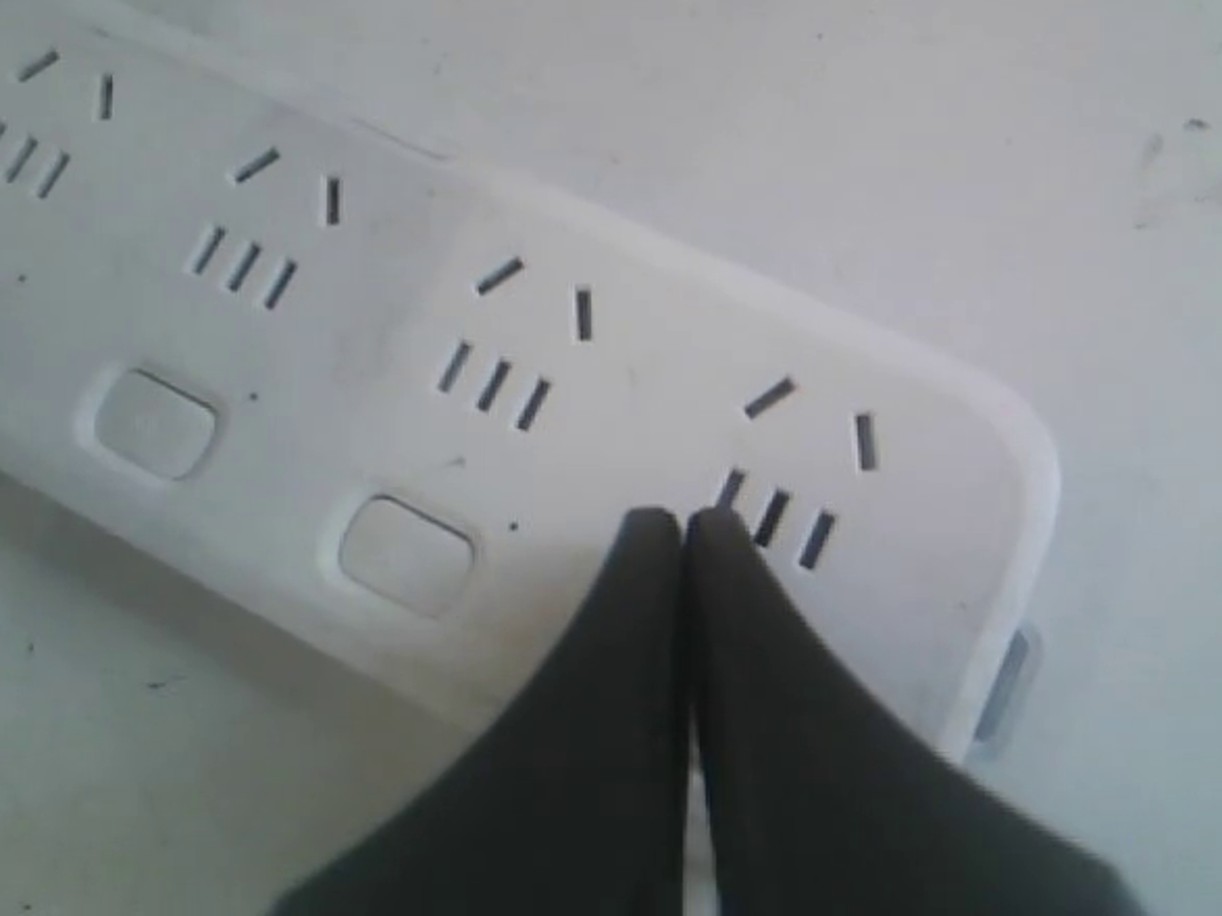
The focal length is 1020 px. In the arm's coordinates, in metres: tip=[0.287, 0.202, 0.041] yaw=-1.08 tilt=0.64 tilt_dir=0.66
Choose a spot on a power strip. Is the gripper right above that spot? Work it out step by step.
Power strip: pixel (371, 379)
Spot straight below the gripper: (681, 644)
Error right in the image ≈ -0.041 m
Error up in the image ≈ 0.034 m
Image right, in the arm's axes = (cos(yaw), sin(yaw)) = (cos(-1.08), sin(-1.08)) = (0.471, -0.882)
Image up, in the arm's axes = (-sin(yaw), cos(yaw)) = (0.882, 0.471)
Move = error right · image right + error up · image up = -0.041 · (0.471, -0.882) + 0.034 · (0.882, 0.471) = (0.011, 0.052) m
New position = tip + move = (0.287, 0.202) + (0.011, 0.052) = (0.298, 0.254) m
Length of the move = √(0.011² + 0.052²) = 0.053 m
Lined up (within 0.02 m)? 0.053 ≥ 0.02, so no
